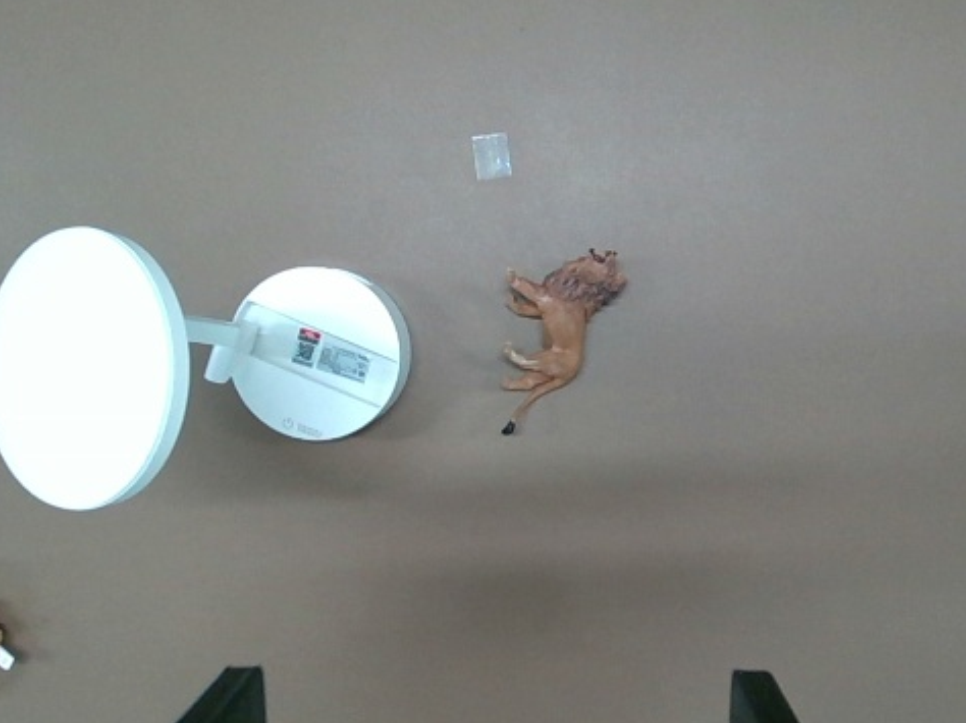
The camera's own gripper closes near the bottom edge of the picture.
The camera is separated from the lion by 53.8 cm.
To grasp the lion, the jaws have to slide right.
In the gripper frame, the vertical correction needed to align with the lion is 10.1 cm up.
